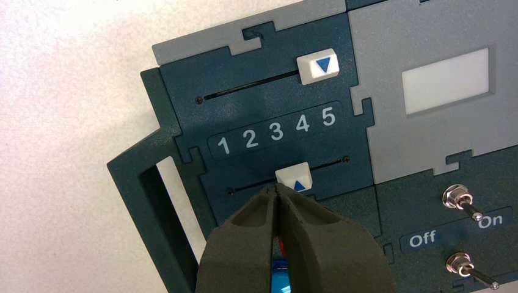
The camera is 22.8 cm above the table.
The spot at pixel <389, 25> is 8.6 cm above the table.
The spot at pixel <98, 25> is 0.0 cm above the table.
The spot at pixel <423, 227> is 8.5 cm above the table.
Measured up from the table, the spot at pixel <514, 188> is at 8.5 cm.
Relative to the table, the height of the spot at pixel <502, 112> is 8.5 cm.
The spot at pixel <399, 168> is 8.6 cm above the table.
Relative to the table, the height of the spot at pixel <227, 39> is 8.7 cm.
